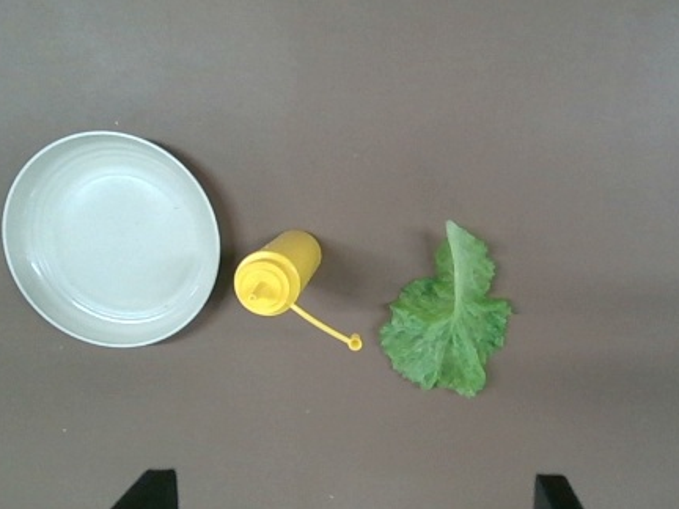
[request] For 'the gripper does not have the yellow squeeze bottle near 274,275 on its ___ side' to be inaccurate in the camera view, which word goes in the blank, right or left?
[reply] left
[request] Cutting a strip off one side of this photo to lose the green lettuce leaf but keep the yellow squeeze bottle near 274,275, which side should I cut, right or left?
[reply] right
